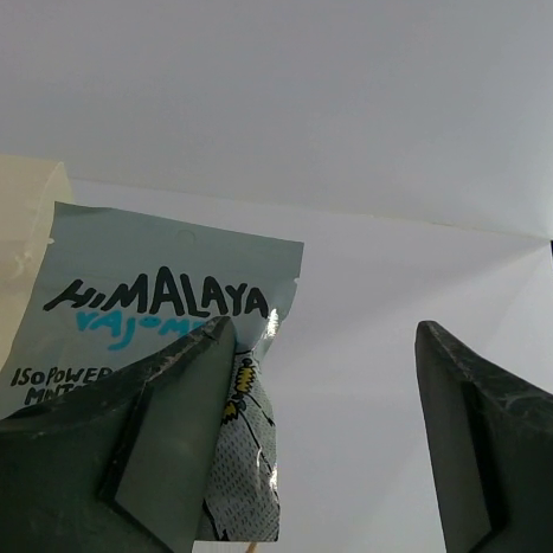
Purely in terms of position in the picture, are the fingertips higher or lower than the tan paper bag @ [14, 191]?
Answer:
lower
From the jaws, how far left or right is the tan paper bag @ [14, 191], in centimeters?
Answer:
left: 11.9
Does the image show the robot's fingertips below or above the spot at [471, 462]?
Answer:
above
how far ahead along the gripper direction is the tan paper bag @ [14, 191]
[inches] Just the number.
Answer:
2.1
